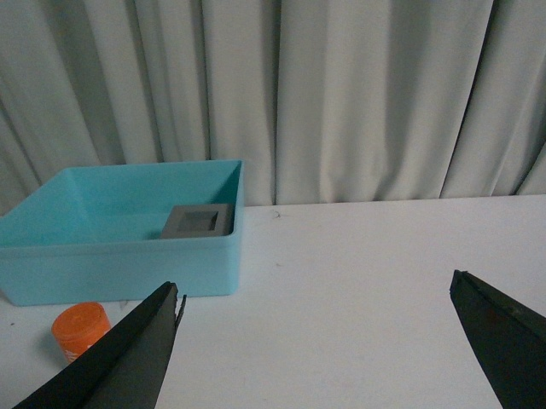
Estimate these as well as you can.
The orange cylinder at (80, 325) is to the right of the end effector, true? No.
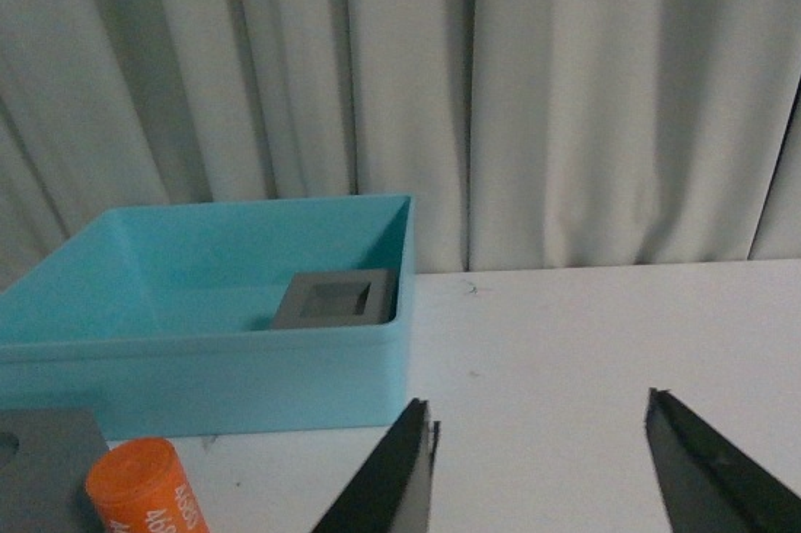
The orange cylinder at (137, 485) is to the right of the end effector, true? No.
